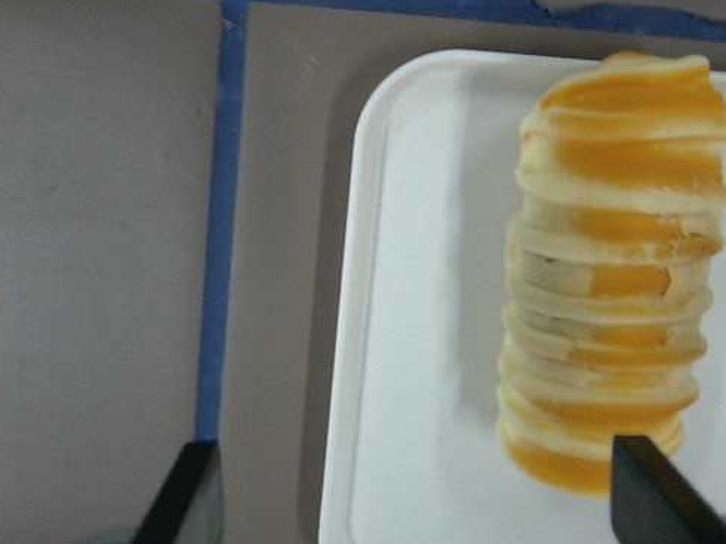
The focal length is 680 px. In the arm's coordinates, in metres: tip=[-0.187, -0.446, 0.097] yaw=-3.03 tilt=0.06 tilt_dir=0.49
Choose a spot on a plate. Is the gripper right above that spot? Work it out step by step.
Plate: pixel (423, 489)
Going straight down, the gripper lands at: (410, 334)
Offset right in the image ≈ 0.004 m
Offset up in the image ≈ -0.064 m
Image right, in the arm's axes = (cos(yaw), sin(yaw)) = (cos(-3.03), sin(-3.03)) = (-0.994, -0.111)
Image up, in the arm's axes = (-sin(yaw), cos(yaw)) = (0.111, -0.994)
Move = offset right × image right + offset up × image up = 0.004 × (-0.994, -0.111) + (-0.064) × (0.111, -0.994) = (-0.011, 0.063) m
Goal = tip + move = (-0.187, -0.446) + (-0.011, 0.063) = (-0.198, -0.383) m
Length of the move = √((-0.011)² + 0.063²) = 0.064 m
Lined up (within 0.02 m)? 0.064 ≥ 0.02, so no
